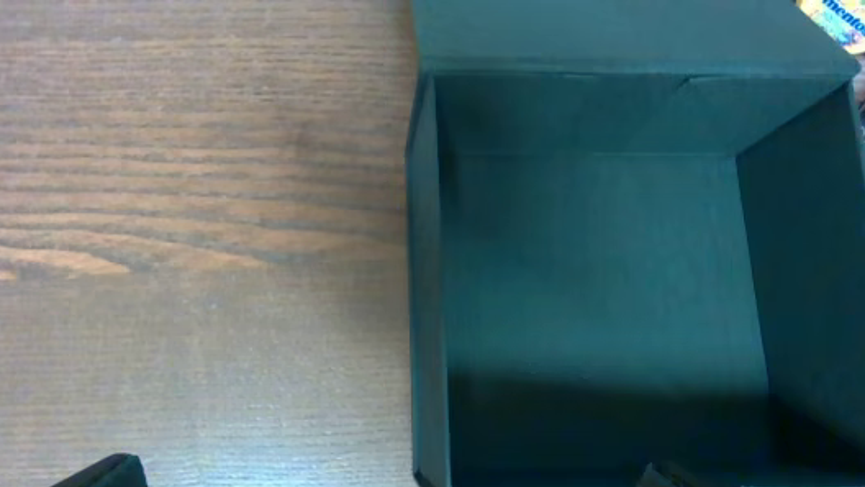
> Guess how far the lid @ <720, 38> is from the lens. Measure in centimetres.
About 25.1 centimetres
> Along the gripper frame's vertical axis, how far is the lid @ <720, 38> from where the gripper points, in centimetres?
7.2 centimetres up
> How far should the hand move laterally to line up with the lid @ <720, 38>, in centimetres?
15.9 centimetres to the right
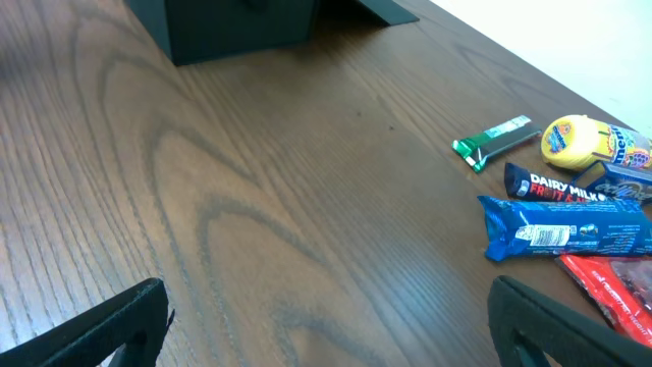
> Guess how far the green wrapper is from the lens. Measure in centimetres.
About 33.3 centimetres
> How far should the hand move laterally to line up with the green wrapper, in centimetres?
15.3 centimetres to the right
